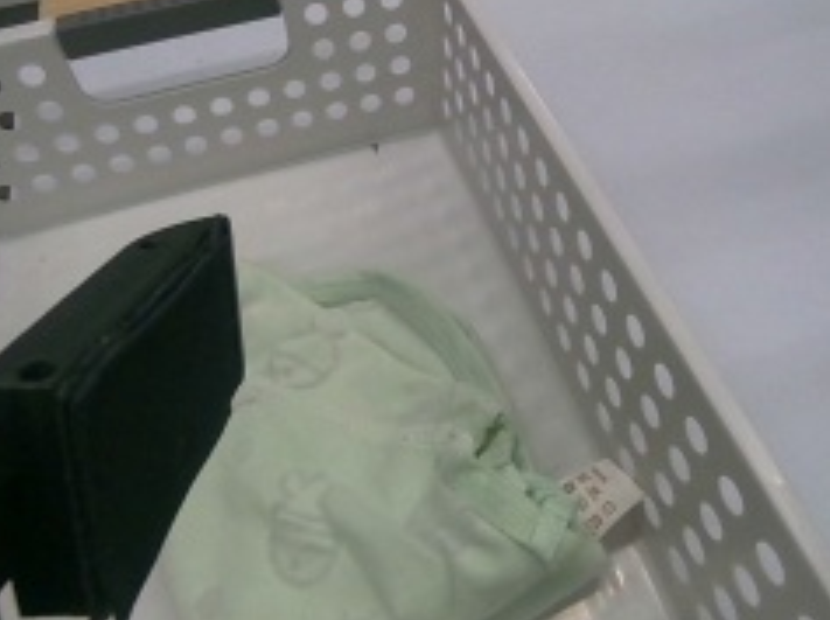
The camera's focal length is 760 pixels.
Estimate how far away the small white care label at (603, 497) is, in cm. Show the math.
Real size ≈ 1.8 cm
Endpoints: (581, 473), (621, 517)
Size in pixels = sqrt((621 - 581)^2 + (517 - 473)^2) = 59 px
Distance from the camera = focal length * real size / size in pixels = 760 * 1.8 / 59 = 23.2 cm
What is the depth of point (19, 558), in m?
0.062
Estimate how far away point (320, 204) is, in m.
0.313
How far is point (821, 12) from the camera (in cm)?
39.6
